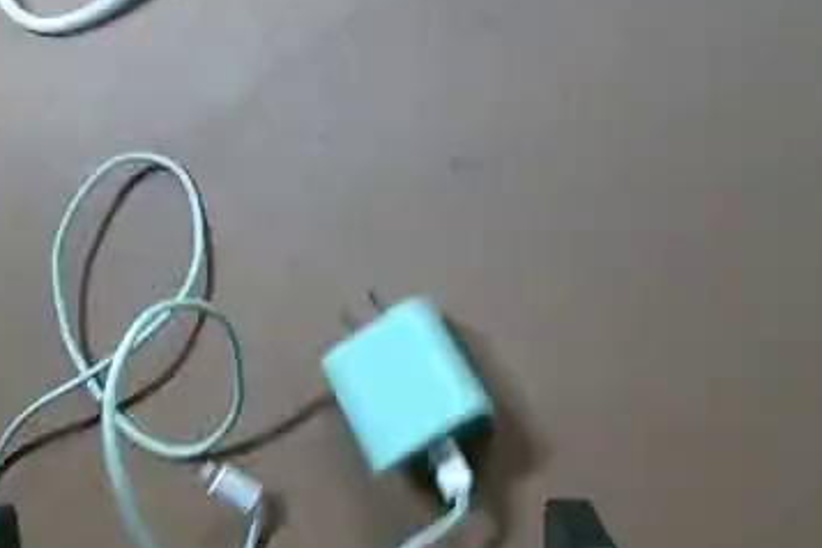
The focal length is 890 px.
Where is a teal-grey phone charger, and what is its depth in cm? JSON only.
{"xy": [406, 383], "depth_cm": 28.5}
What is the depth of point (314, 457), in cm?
31.9
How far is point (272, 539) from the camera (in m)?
0.317
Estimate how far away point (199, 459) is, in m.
0.337
